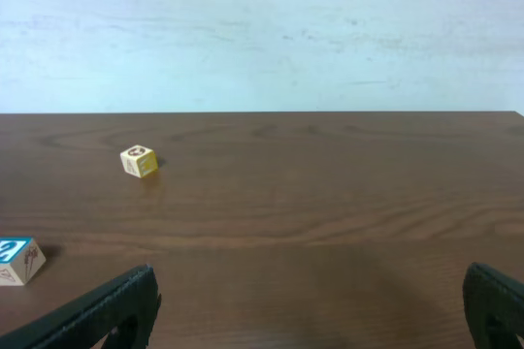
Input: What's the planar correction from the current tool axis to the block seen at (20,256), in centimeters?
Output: left: 24.9, then down: 10.8
